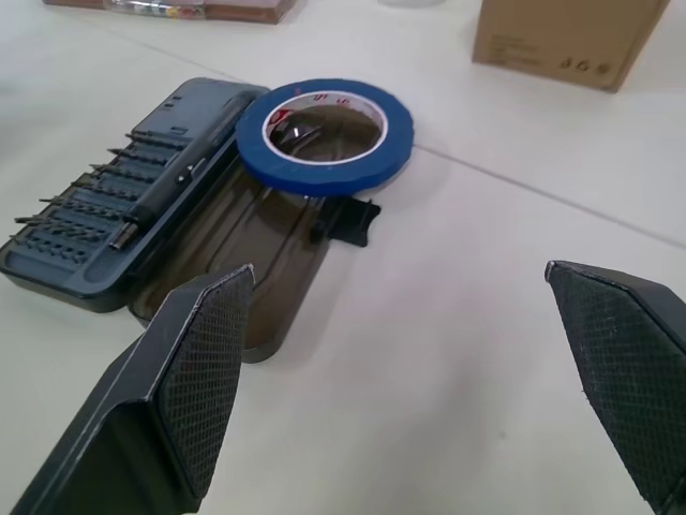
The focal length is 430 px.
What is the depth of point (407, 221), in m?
0.247
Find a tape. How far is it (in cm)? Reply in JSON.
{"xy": [284, 172], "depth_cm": 24.1}
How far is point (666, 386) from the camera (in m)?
0.064
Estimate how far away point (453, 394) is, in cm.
17.3
